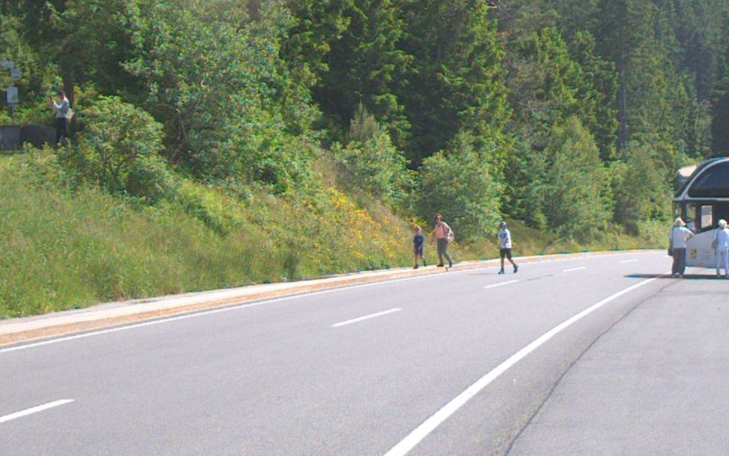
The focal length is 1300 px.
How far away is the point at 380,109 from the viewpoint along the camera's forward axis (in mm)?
63418

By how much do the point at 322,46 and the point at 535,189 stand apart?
21990 mm

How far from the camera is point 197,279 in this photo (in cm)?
3041

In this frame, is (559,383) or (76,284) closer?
(559,383)

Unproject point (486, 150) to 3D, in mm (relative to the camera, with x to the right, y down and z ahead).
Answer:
(6119, -3725, 64992)

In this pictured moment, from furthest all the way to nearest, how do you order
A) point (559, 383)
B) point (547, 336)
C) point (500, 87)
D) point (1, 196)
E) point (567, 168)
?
point (567, 168) > point (500, 87) > point (1, 196) > point (547, 336) > point (559, 383)

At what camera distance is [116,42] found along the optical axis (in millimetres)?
39004

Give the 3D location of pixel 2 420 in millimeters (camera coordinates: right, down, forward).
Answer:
(-2825, 1432, 10381)

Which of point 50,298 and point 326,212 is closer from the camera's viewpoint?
point 50,298

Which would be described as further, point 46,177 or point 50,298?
point 46,177

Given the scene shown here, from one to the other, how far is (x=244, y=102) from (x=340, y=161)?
15220mm

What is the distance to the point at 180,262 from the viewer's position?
2975cm

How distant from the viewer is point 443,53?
67.3 meters

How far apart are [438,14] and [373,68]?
16.7 feet

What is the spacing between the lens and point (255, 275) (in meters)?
33.6

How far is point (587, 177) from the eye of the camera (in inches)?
3085

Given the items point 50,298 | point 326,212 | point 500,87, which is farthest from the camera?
point 500,87

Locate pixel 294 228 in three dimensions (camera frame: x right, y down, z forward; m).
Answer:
(-2.18, 0.02, 40.86)

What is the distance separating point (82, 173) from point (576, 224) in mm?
49634

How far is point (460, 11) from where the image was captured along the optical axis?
65847mm

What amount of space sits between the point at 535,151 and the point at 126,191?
45.5 meters

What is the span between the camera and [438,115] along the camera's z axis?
6504cm

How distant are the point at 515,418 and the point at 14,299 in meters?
15.3
